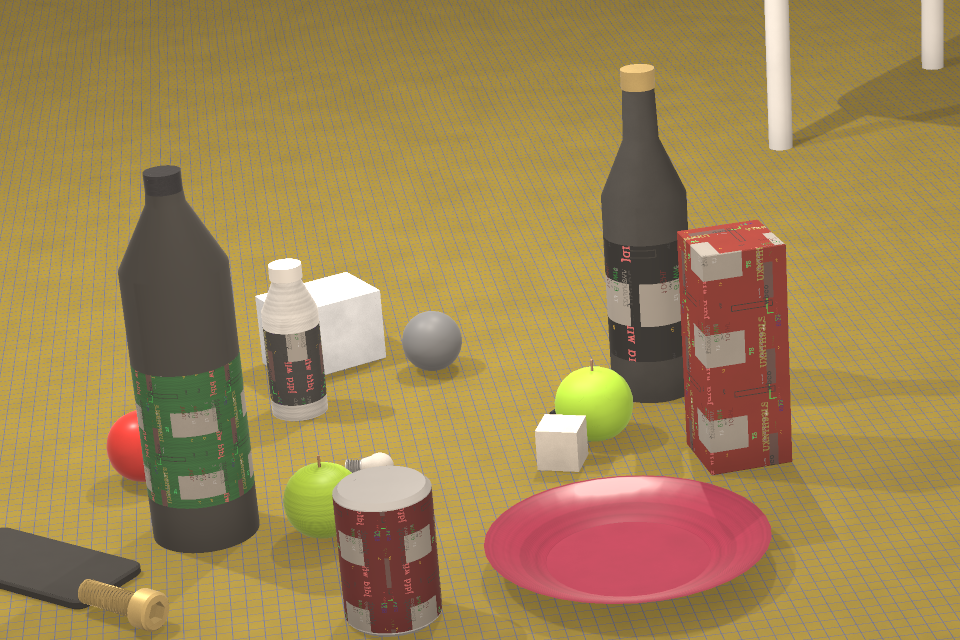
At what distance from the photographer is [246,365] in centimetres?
233.6

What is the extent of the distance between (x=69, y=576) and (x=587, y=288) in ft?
2.42

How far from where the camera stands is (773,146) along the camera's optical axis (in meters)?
2.85

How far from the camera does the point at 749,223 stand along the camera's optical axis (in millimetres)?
2021

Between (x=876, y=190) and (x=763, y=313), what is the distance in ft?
2.45

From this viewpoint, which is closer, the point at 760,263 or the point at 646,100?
the point at 760,263

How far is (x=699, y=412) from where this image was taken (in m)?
2.03

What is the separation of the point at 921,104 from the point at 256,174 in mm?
824

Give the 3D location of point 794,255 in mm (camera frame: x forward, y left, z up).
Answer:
(2511, -327, 67)

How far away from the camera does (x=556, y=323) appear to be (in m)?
2.38

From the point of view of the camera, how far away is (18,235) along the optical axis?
2.76 meters

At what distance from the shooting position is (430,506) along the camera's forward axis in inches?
70.41

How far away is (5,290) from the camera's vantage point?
8.501 feet

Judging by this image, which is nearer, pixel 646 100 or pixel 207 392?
pixel 207 392

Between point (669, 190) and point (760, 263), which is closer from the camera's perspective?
point (760, 263)

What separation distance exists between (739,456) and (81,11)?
2.05 m

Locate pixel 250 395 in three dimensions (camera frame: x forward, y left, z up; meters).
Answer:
(2.264, 0.215, -0.071)
